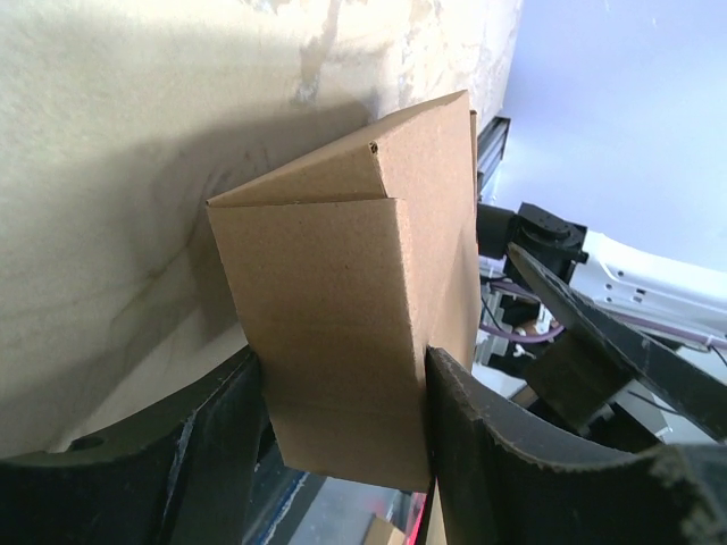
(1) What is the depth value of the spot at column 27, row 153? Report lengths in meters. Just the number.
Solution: 0.097
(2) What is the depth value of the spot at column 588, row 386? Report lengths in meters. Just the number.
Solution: 0.234
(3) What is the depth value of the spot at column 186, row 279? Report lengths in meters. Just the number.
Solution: 0.155
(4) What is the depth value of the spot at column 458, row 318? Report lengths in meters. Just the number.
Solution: 0.193
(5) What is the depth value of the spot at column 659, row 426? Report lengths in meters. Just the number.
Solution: 0.223
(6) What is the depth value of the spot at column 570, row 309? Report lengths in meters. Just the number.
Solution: 0.214
